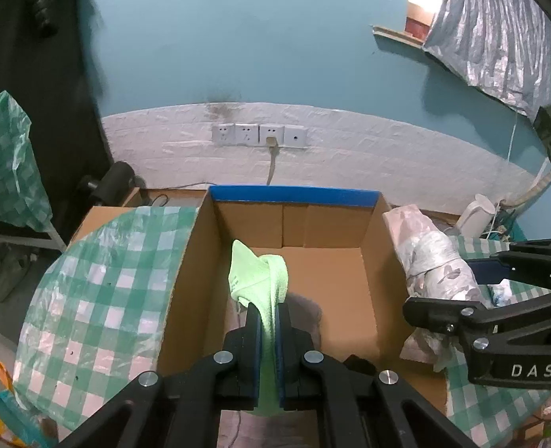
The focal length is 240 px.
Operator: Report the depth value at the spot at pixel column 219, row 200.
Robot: 31.2 cm
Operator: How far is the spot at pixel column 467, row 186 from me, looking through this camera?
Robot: 85.9 cm
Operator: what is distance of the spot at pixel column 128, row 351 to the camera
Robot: 24.3 cm
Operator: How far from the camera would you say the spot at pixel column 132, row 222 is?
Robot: 37.8 cm
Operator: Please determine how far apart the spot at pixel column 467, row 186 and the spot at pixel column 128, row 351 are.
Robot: 129.4 cm
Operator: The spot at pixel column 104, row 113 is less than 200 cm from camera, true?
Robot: yes
